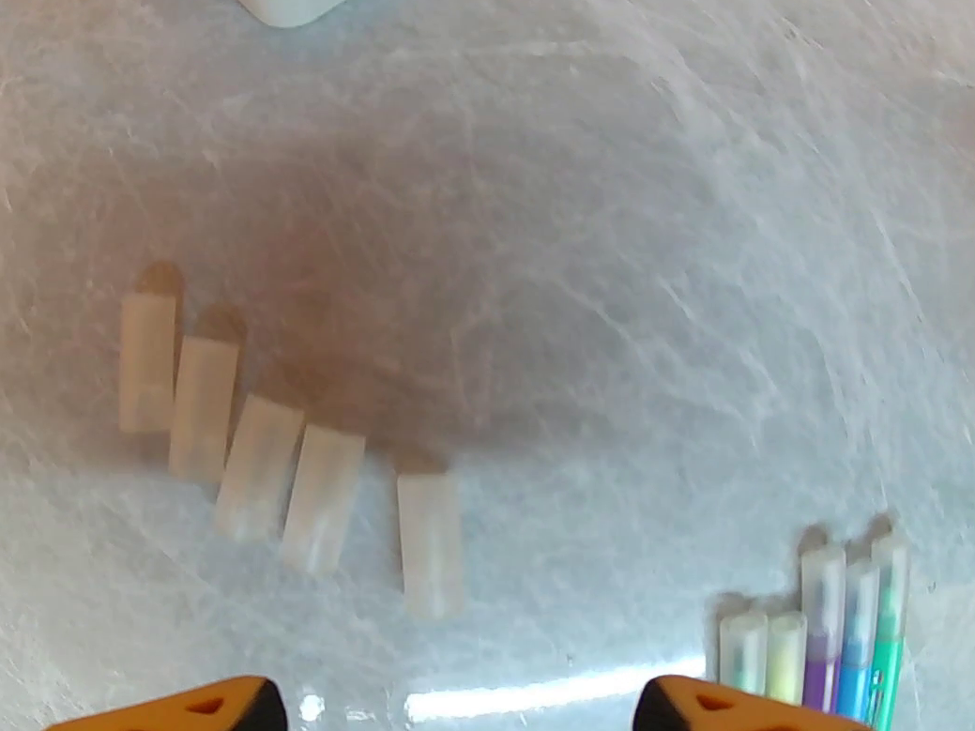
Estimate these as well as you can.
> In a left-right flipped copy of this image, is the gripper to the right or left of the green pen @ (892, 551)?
right
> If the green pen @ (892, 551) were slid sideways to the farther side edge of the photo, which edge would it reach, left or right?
left
